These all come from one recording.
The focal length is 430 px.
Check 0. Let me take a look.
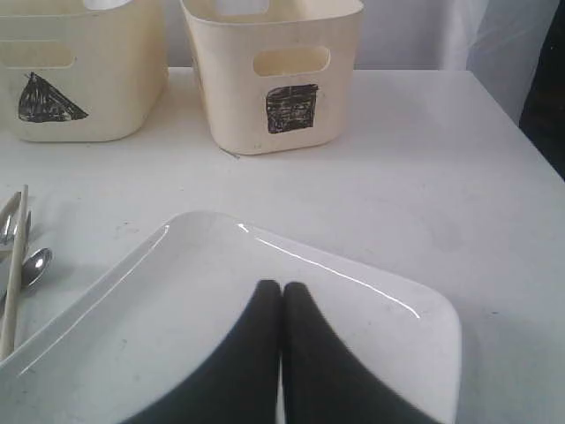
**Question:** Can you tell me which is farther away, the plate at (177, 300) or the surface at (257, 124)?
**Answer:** the surface at (257, 124)

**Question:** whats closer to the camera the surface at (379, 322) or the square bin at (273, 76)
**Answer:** the surface at (379, 322)

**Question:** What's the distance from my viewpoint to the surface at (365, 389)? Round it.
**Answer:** 6 centimetres

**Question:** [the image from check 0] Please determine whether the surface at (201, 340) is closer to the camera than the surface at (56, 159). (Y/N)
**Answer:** Y

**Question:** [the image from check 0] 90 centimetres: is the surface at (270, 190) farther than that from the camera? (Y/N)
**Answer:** N

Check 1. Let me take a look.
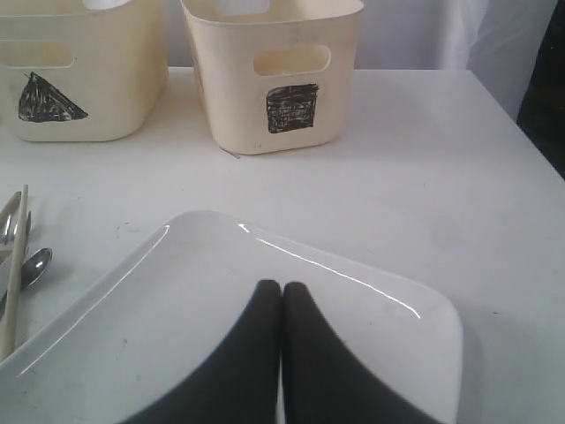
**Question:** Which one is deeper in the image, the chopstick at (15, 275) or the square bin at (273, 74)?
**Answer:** the square bin

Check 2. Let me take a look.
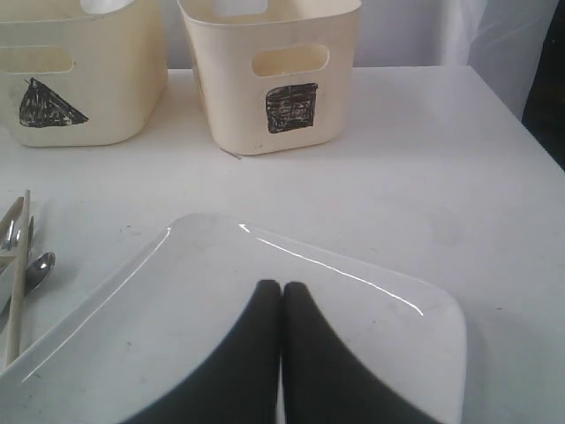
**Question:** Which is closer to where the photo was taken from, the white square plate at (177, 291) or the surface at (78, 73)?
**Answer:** the white square plate at (177, 291)

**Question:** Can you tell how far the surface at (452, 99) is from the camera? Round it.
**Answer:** 61 centimetres

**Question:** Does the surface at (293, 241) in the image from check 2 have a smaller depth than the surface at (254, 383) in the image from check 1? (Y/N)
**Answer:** N

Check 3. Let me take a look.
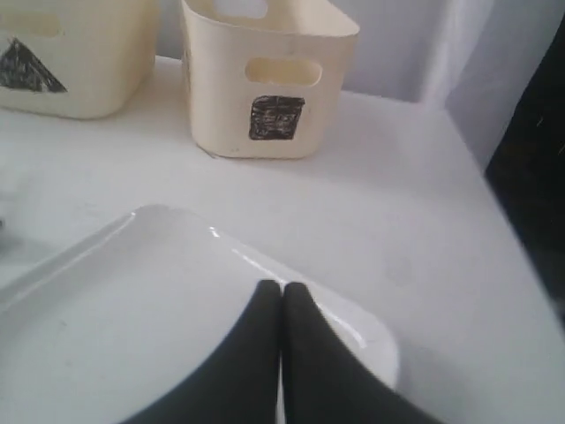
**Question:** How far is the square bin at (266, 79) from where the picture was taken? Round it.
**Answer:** 48 centimetres

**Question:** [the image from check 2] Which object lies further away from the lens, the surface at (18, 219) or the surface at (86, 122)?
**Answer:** the surface at (86, 122)

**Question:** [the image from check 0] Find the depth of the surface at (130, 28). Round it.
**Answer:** 48 centimetres

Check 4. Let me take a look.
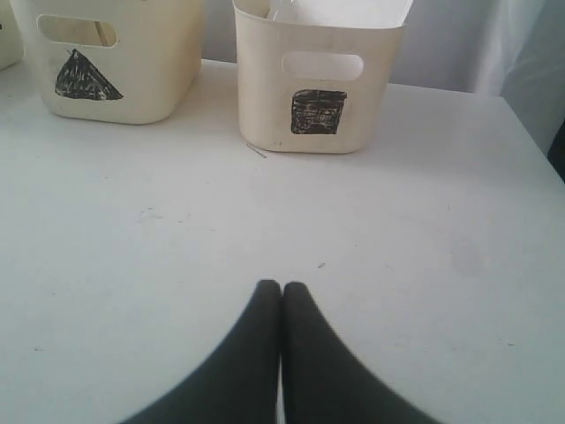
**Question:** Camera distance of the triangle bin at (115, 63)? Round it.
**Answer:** 48 centimetres

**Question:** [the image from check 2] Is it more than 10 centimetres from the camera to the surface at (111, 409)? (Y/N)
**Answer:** Y

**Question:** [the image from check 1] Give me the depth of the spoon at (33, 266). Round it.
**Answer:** 36 centimetres

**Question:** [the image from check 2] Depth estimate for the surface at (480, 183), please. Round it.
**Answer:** 45 centimetres

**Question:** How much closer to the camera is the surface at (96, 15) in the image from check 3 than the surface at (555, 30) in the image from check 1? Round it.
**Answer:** 25 centimetres

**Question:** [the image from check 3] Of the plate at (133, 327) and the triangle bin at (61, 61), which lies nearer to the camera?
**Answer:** the plate

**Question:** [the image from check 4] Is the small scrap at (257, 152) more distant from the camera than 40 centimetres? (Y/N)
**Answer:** Y

